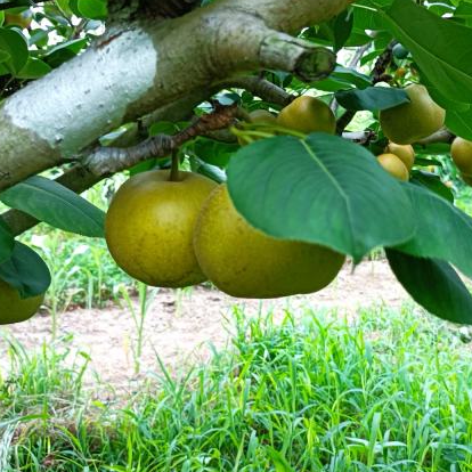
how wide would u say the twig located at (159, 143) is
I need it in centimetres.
1.4 cm.
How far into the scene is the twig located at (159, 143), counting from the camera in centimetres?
68.7 cm.
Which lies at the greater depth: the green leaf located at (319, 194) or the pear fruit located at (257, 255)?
The pear fruit.
